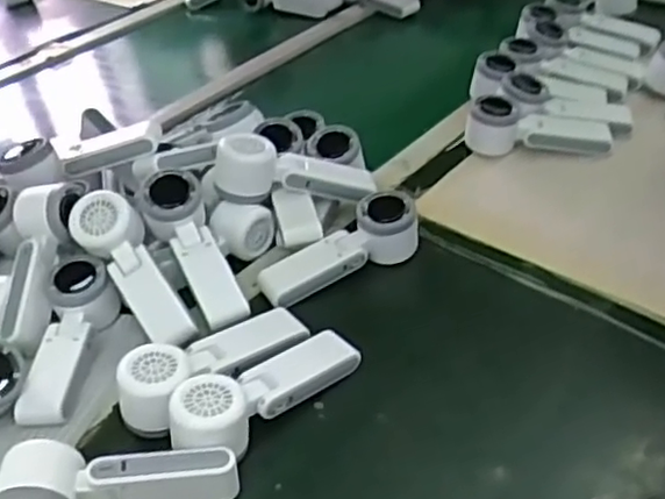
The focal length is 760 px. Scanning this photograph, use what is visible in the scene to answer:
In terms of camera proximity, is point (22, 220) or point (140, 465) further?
point (22, 220)

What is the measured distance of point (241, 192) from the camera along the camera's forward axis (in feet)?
2.46

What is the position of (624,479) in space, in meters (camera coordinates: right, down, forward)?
(0.210, 0.165, 0.539)

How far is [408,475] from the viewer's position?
0.56m

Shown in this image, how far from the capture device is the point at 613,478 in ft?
1.77

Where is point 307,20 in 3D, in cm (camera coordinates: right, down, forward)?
(-4.2, -38.3, 126.4)

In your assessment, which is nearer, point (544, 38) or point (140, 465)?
point (140, 465)

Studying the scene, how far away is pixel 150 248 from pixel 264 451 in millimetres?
243

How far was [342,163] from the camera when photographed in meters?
0.81

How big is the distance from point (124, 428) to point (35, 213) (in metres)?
0.25

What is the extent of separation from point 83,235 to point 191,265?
4.06 inches

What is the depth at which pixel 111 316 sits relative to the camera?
2.316 feet

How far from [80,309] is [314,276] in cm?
21.5

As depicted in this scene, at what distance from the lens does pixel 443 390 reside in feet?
2.10

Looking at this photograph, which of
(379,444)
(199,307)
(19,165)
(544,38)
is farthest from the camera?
(544,38)

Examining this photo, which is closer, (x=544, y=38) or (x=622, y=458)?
(x=622, y=458)

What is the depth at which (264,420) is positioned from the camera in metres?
0.59

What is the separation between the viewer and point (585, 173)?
1012 millimetres

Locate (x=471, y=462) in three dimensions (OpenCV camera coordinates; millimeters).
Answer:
(105, 161, 568)

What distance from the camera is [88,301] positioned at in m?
0.69

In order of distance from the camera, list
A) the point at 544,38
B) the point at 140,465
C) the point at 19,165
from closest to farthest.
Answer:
1. the point at 140,465
2. the point at 19,165
3. the point at 544,38

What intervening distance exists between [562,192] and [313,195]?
417 millimetres

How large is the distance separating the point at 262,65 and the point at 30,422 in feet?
2.10
